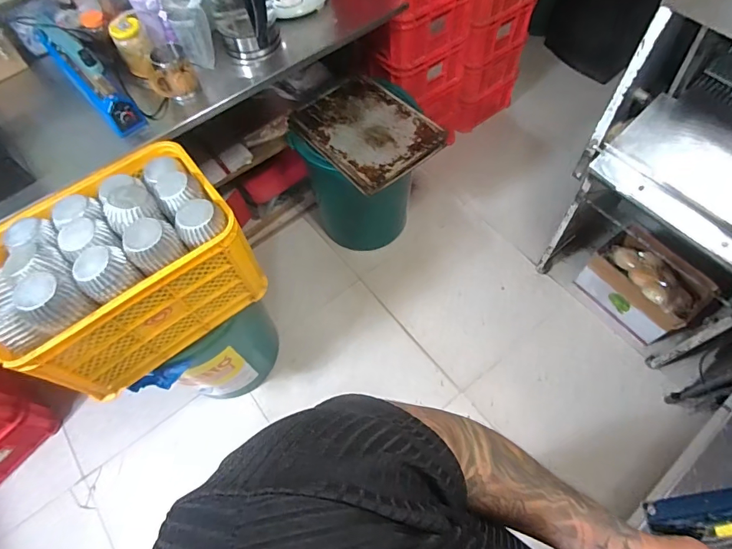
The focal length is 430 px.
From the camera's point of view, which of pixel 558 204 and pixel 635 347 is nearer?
pixel 635 347

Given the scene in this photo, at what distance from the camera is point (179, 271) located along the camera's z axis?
34.74 inches

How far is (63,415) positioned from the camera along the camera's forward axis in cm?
149.3

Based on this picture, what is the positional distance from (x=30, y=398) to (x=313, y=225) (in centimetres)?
113.6

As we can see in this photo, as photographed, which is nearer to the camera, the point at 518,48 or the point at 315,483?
the point at 315,483

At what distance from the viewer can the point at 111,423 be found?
1.47 metres

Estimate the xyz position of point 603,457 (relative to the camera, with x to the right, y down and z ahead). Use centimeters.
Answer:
(73.2, 56.4, 132.1)

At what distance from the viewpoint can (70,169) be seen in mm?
1014

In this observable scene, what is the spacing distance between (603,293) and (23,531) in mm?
2074

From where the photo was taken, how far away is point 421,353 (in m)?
1.55

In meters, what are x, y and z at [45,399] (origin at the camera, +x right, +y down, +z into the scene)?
(-1.057, 0.411, 1.416)

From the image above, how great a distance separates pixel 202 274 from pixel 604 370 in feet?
4.30

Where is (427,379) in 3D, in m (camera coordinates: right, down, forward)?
(0.214, 0.370, 1.507)

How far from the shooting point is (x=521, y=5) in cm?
156.2

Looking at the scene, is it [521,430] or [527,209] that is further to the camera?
[527,209]

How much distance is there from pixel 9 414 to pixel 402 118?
60.52 inches

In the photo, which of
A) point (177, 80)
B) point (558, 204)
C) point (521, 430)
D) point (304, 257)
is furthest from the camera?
point (558, 204)

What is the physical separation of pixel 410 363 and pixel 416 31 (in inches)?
43.89

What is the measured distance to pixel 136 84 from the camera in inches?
43.65

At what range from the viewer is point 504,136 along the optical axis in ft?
6.49

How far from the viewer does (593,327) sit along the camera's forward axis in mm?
1516

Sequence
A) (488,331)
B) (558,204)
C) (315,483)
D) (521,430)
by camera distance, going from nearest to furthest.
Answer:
(315,483), (521,430), (488,331), (558,204)

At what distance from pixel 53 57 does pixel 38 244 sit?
547mm
